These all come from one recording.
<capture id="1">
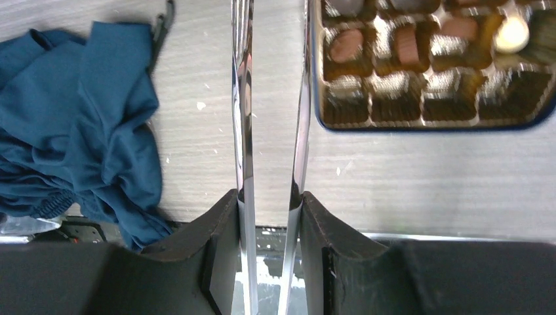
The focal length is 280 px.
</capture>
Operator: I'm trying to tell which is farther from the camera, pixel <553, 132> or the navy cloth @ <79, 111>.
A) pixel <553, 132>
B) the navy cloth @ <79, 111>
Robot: B) the navy cloth @ <79, 111>
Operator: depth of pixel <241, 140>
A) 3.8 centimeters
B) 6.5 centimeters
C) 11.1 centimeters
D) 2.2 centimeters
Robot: C) 11.1 centimeters
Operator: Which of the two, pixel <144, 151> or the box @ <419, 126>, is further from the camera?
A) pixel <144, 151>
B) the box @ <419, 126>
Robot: A) pixel <144, 151>
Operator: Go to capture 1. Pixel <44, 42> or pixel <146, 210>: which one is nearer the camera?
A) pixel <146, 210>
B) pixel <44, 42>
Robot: B) pixel <44, 42>
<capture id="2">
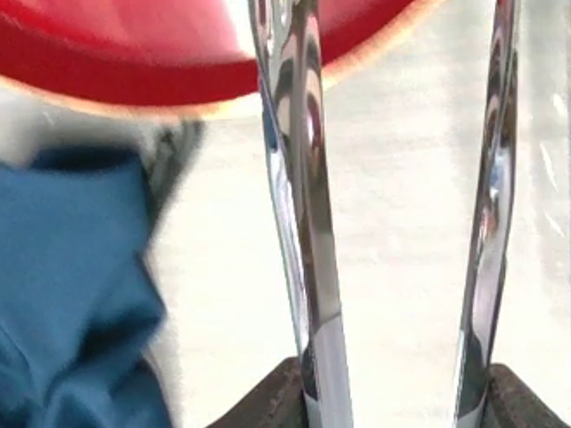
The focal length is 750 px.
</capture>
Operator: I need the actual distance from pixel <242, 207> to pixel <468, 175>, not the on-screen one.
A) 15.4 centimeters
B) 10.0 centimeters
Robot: B) 10.0 centimeters
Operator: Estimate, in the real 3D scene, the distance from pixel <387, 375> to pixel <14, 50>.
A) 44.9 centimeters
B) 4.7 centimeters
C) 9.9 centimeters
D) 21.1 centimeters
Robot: D) 21.1 centimeters
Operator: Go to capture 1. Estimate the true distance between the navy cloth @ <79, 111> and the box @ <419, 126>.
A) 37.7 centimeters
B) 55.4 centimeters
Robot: A) 37.7 centimeters
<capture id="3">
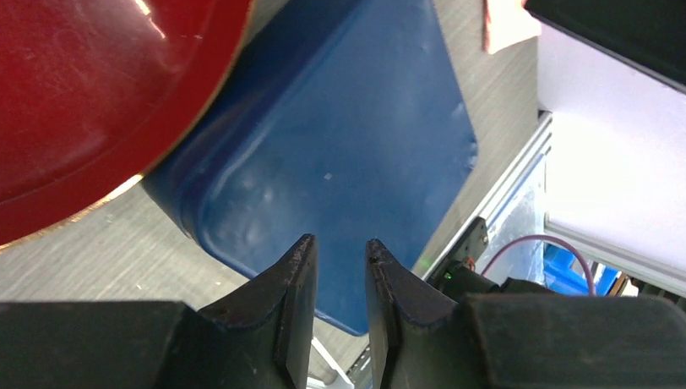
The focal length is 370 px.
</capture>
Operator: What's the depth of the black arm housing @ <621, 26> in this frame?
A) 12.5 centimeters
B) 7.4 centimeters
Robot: A) 12.5 centimeters
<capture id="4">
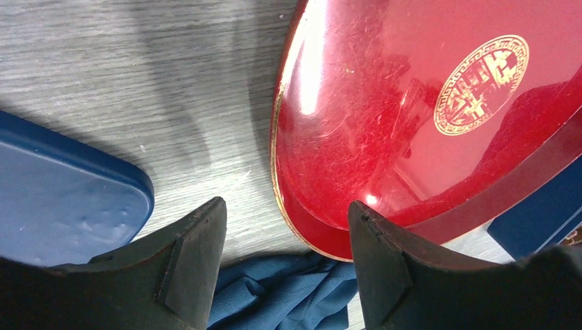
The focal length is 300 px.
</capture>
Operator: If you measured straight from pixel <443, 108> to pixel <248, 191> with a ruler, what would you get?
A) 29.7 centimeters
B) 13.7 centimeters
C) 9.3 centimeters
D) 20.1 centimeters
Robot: B) 13.7 centimeters
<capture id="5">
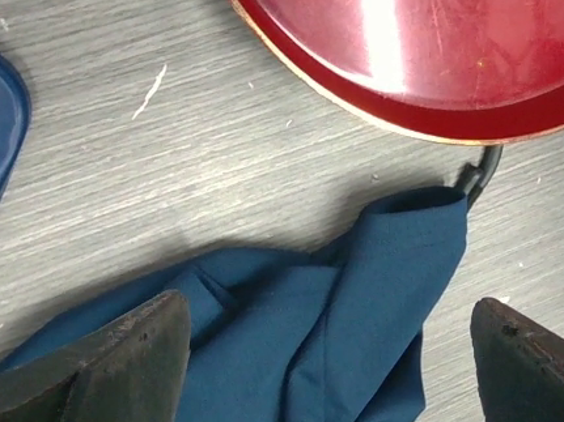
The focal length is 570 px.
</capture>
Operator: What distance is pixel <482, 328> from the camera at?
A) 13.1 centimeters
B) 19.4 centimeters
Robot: A) 13.1 centimeters
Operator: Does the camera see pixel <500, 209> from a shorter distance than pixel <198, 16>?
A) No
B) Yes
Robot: A) No
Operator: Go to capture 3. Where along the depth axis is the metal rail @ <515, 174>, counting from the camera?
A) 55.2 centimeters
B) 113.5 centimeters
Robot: A) 55.2 centimeters
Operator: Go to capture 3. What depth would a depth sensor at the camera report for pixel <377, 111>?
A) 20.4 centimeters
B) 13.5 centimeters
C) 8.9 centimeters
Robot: A) 20.4 centimeters
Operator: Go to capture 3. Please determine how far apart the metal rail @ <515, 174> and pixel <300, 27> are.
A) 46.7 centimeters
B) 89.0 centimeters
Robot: A) 46.7 centimeters
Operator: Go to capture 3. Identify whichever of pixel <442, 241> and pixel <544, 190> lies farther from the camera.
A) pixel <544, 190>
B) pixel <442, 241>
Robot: A) pixel <544, 190>
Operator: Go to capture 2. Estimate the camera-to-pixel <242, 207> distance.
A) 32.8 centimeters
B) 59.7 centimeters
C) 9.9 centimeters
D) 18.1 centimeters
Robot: A) 32.8 centimeters
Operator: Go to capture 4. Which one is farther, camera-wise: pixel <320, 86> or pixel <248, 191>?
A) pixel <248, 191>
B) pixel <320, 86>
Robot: A) pixel <248, 191>
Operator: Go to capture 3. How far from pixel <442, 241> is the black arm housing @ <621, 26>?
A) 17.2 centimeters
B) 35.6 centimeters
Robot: B) 35.6 centimeters
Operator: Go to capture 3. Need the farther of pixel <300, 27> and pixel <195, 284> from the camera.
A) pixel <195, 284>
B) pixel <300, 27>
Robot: A) pixel <195, 284>
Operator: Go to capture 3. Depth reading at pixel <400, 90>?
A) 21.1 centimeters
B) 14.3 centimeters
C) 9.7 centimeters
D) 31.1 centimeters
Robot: A) 21.1 centimeters
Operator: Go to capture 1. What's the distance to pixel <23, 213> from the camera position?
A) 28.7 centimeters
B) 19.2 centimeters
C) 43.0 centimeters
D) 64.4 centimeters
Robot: C) 43.0 centimeters
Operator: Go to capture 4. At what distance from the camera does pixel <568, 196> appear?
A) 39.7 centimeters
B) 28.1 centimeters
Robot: B) 28.1 centimeters
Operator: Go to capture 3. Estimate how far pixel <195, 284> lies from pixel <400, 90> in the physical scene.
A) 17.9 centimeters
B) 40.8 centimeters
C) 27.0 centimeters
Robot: A) 17.9 centimeters
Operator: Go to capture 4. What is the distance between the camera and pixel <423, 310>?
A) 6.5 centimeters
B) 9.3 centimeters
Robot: A) 6.5 centimeters
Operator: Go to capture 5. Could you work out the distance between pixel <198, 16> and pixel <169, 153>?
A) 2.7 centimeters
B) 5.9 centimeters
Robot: B) 5.9 centimeters
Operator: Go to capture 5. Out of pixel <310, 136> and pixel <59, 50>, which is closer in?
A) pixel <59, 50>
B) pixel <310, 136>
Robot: A) pixel <59, 50>
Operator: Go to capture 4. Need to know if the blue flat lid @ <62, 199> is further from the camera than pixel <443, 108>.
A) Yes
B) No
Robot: B) No
